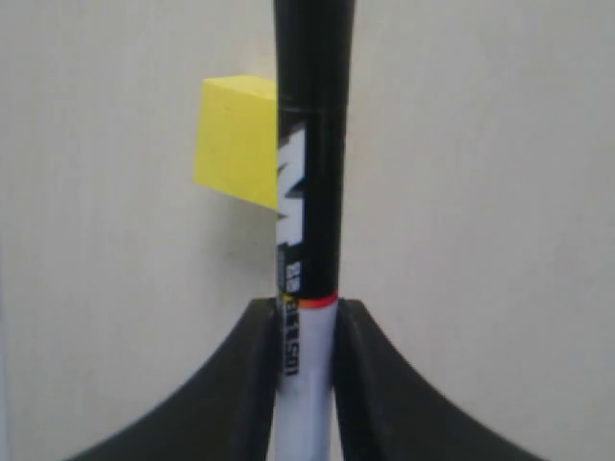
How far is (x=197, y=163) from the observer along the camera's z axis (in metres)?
0.270

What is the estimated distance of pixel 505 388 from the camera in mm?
316

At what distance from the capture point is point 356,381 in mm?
85

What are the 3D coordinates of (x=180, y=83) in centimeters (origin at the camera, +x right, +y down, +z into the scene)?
(-8.4, -8.5, 32.0)

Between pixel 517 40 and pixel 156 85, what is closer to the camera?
pixel 517 40

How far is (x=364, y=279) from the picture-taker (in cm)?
32.3

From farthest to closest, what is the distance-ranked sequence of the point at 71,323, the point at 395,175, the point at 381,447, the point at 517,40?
the point at 71,323 → the point at 395,175 → the point at 517,40 → the point at 381,447

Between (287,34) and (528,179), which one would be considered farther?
(528,179)

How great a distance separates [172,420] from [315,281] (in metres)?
0.040

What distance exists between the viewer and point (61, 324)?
1.402ft

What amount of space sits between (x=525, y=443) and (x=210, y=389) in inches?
12.73

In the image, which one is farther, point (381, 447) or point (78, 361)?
point (78, 361)

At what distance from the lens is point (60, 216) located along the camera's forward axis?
1.273 ft

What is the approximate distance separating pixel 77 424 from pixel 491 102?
466 millimetres

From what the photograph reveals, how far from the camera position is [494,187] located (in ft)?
0.916

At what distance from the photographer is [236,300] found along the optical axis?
362 millimetres

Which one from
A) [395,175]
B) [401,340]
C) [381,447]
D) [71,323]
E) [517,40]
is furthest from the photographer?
[71,323]

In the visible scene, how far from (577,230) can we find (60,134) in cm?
35.9

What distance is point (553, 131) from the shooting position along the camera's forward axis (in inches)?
10.27

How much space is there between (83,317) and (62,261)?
5.3cm

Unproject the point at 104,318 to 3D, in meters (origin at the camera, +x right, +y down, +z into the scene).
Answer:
(-0.173, 0.094, 0.410)

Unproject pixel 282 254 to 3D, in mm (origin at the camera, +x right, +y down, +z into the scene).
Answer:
(-5, 10, 100)

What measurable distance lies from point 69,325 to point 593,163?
0.422 meters
